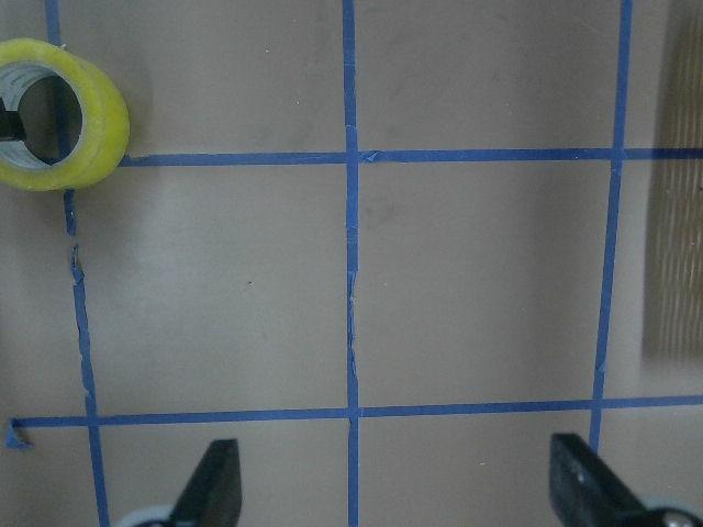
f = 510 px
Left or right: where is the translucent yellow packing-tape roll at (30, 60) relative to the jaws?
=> left
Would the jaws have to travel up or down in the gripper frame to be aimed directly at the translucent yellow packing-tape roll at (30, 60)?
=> up
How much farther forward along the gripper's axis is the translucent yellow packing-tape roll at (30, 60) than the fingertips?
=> 23.6 centimetres
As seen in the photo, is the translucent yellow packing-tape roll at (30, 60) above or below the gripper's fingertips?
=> above
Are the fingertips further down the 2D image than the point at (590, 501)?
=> no
